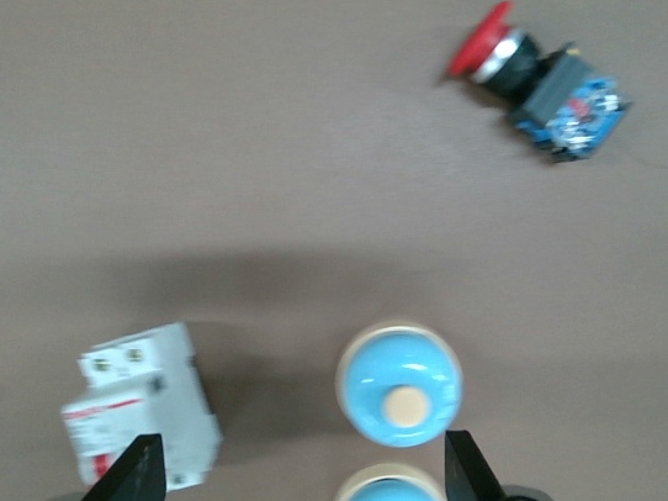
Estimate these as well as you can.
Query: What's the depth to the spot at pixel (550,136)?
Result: 0.225 m or so.
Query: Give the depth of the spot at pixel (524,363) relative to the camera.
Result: About 0.259 m.
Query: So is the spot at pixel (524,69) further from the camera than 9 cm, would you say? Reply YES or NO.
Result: YES.
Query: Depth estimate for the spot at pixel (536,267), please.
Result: Close to 0.254 m.
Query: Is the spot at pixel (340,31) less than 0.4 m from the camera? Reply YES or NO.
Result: YES.
